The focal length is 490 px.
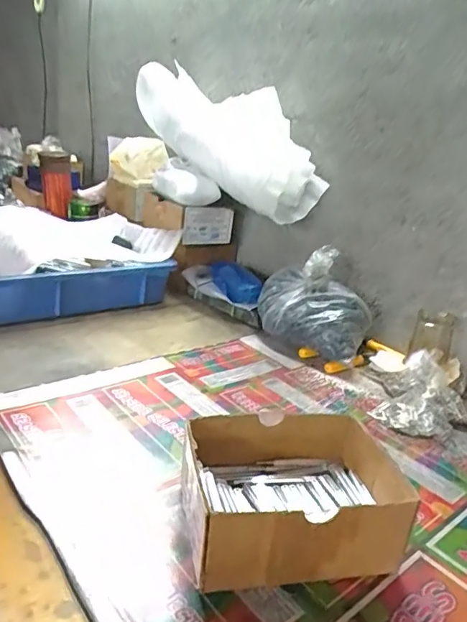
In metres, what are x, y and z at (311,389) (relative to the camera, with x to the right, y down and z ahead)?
(0.102, 0.103, 0.646)

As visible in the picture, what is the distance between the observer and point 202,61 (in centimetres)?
100.0

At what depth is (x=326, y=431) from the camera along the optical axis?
454 mm

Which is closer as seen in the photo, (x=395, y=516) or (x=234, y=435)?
(x=395, y=516)

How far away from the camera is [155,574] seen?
0.352 meters

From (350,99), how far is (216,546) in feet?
2.235

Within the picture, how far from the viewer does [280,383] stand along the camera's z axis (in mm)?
651

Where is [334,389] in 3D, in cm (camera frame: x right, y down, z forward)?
(13.3, 10.4, 65.0)

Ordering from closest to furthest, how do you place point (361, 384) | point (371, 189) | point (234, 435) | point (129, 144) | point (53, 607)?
point (53, 607) → point (234, 435) → point (361, 384) → point (371, 189) → point (129, 144)

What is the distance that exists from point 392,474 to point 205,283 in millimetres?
592

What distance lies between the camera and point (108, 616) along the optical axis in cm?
31.5

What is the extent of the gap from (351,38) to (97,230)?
576mm

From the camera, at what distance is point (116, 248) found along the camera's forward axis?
3.050 ft

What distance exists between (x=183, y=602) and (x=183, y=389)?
291 millimetres

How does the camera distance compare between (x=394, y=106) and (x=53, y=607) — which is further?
(x=394, y=106)

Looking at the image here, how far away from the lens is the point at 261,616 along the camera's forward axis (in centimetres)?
33.6

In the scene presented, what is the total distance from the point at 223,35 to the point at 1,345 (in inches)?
27.17

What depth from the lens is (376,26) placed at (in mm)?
714

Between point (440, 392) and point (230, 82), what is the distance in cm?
67.9

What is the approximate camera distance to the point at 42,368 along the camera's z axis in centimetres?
61.9

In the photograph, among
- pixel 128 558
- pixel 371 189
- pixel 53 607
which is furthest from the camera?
pixel 371 189

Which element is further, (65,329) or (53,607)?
(65,329)

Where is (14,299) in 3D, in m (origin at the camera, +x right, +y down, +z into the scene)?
(-0.317, -0.016, 0.713)
